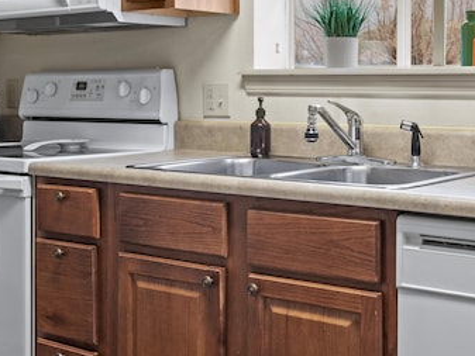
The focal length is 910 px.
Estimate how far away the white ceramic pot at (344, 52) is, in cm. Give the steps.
Opposite edges: (325, 52), (358, 52)
True span ≈ 10.6 cm
Span in pixels = 358 - 325 = 33 px
Distance = focal length × true span / span in pixels = 910 × 10.6 / 33 = 292.3 cm
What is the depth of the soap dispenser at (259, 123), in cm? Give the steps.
Opposite edges: (260, 96), (260, 158)
True span ≈ 19.3 cm
Span in pixels = 158 - 96 = 62 px
Distance = focal length × true span / span in pixels = 910 × 19.3 / 62 = 283.3 cm
